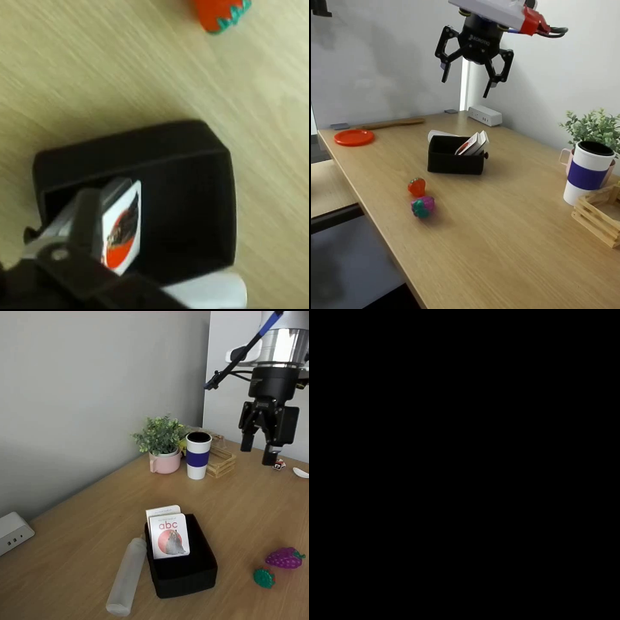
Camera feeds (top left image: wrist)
What is the distance between point x=159, y=232 and the red-circled cover at x=123, y=228, measured point to point (cm)? Reply in plain English.
Around 7.6 cm.
quick check: the red-circled cover at x=123, y=228 or point x=159, y=232 closer to cam? Reply in plain English.
Going with the red-circled cover at x=123, y=228.
closest to cam between point x=215, y=13 and point x=264, y=221? Reply in plain English.
Closer: point x=215, y=13
How far apart are point x=215, y=13 and point x=10, y=229 in real space, point to point (cm)? Reply in plain English.
Estimated: 27.6 cm.
what is distance between point x=146, y=82 and point x=264, y=221
Give it in cm. Reply in plain English.
About 22.3 cm apart.
Point x=146, y=82 — depth (cm)? Reply in plain English.
42.8 cm from the camera.
Could you work out the distance between point x=154, y=206 and point x=112, y=178 (cm)? Reply in plain English.
approx 7.0 cm
